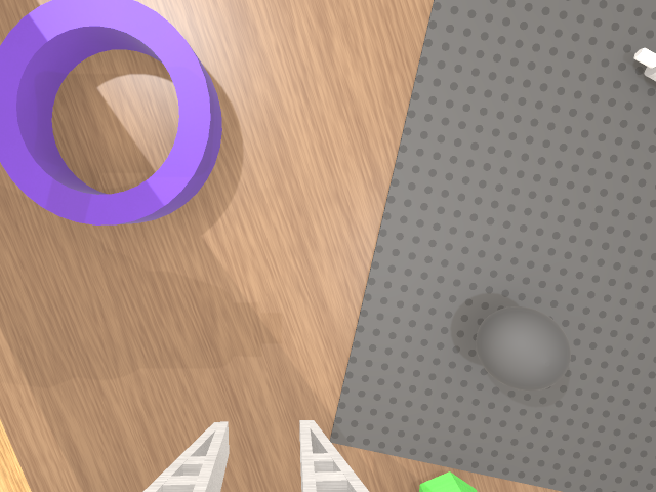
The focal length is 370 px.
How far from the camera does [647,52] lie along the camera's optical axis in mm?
189

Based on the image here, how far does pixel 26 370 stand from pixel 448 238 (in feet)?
0.807

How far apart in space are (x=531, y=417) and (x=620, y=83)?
18.3 cm

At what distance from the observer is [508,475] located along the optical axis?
216 millimetres

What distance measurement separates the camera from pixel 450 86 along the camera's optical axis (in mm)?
193

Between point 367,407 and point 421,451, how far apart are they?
0.040m

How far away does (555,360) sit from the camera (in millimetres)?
168

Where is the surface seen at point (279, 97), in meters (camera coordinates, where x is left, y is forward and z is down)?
(0.026, 0.190, -0.078)

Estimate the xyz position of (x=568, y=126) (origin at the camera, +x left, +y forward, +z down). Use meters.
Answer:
(-0.123, 0.199, -0.062)

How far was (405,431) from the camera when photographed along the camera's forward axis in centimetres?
20.9

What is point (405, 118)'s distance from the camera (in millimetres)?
195

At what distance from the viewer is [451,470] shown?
0.707ft

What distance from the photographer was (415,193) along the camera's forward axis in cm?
19.7

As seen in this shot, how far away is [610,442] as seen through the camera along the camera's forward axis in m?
0.218

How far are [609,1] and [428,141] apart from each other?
0.366 ft

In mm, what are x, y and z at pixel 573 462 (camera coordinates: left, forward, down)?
(-137, 217, 122)
